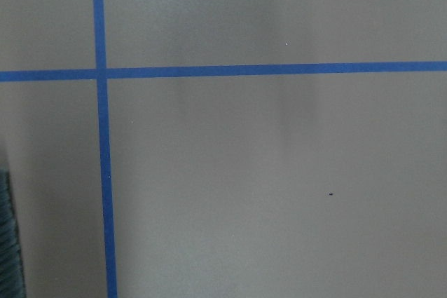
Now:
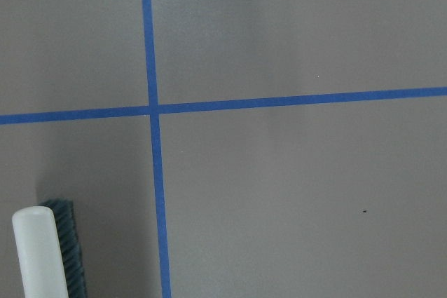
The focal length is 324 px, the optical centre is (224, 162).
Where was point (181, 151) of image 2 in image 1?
[131, 121]
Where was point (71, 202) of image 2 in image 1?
[7, 172]
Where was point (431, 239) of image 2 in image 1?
[403, 229]
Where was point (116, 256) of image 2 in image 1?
[56, 235]
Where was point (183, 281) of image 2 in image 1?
[129, 264]
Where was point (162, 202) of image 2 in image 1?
[109, 177]
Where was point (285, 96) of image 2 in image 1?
[250, 64]
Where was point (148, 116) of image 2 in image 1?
[94, 80]
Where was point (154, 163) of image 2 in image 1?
[100, 133]
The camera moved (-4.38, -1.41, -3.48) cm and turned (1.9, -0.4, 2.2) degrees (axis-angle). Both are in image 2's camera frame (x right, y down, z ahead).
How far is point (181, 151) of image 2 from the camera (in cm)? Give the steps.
Match in image 1: (131, 121)
Lens distortion: small
With the camera's turn undone = (131, 121) rotated by (-1.9, 0.4, -2.2) degrees = (132, 135)
Disparity in x = 132 - 181 = -49 px
Pixels from centre = 132 - 224 = -92 px
Depth = (focal length * move right - pixels from centre * move ahead) / disparity = (324 * (-4.38) - (-92) * (-3.48)) / (-49) = (-1419.12 - 320.16) / (-49) = -1739.28 / (-49) = 35.5 cm
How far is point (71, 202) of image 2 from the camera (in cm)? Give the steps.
Match in image 1: (7, 172)
Lens distortion: small
With the camera's turn undone = (7, 172) rotated by (-1.9, 0.4, -2.2) degrees = (11, 191)
Disparity in x = 11 - 71 = -60 px
Pixels from centre = 11 - 224 = -213 px
Depth = (focal length * move right - pixels from centre * move ahead) / disparity = (324 * (-4.38) - (-213) * (-3.48)) / (-60) = (-1419.12 - 741.24) / (-60) = -2160.36 / (-60) = 36.0 cm
